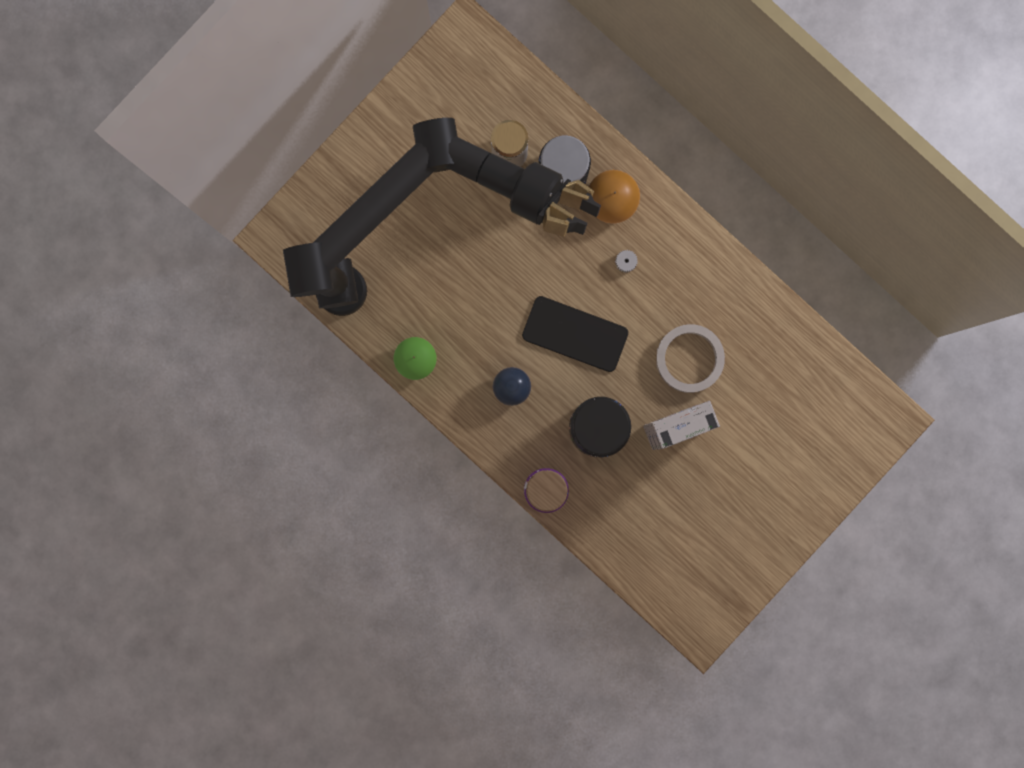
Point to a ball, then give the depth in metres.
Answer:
[511,386], 2.796 metres

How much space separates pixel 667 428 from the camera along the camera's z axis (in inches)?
104.85

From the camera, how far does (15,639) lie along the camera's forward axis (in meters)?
3.58

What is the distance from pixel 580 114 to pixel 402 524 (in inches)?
40.43

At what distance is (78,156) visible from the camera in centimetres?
362.2

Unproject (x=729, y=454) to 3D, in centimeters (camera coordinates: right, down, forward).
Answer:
(32.1, 10.4, 285.0)

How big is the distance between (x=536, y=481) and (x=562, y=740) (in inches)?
39.20

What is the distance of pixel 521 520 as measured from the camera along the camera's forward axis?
3.60 meters

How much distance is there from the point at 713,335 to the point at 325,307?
0.57 meters

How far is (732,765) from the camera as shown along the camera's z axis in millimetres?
3576

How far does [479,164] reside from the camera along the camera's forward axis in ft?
8.31

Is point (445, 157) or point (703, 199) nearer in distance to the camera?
point (445, 157)

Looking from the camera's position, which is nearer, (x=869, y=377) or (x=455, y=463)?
(x=869, y=377)

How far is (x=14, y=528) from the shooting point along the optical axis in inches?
141.46

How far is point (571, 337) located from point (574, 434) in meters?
0.17

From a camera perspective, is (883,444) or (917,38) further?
(917,38)

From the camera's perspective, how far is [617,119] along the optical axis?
362.7cm

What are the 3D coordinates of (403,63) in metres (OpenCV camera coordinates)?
(-0.161, -0.476, 2.873)
